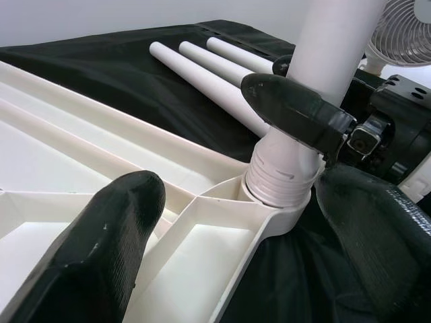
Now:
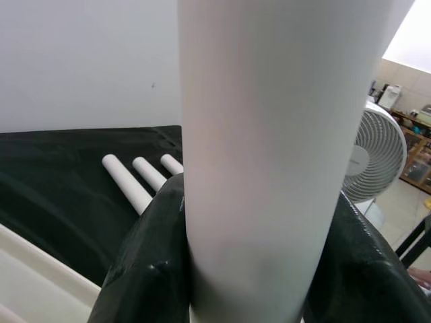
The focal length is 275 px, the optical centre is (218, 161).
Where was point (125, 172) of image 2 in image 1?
[173, 53]
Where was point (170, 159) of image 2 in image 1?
[217, 40]
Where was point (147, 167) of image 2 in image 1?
[195, 47]
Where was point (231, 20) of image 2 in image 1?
out of view
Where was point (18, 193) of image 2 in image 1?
[78, 76]
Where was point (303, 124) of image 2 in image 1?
out of view
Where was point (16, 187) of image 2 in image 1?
[76, 72]
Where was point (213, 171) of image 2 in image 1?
out of view
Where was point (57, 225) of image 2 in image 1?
[116, 95]
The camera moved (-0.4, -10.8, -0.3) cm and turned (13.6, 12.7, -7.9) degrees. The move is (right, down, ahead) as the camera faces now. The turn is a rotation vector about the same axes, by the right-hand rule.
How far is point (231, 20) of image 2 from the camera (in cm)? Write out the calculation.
Same point in image 1: out of view, so can't triangulate
Depth by eye ~ 4.8 cm
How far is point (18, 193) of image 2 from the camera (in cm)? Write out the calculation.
Same point in image 1: (78, 76)
Lens distortion: small
Without the rotation = (78, 76) rotated by (-13.6, -12.7, 7.9) degrees = (12, 113)
Disparity in y = 113 - 193 = -80 px
Pixels from centre = 113 - 161 = -48 px
Depth = (focal length * move down - pixels from centre * move ahead) / disparity = (275 * (-10.8) - (-48) * (-0.3)) / (-80) = (-2970 - 14.4) / (-80) = -2984.4 / (-80) = 37.3 cm
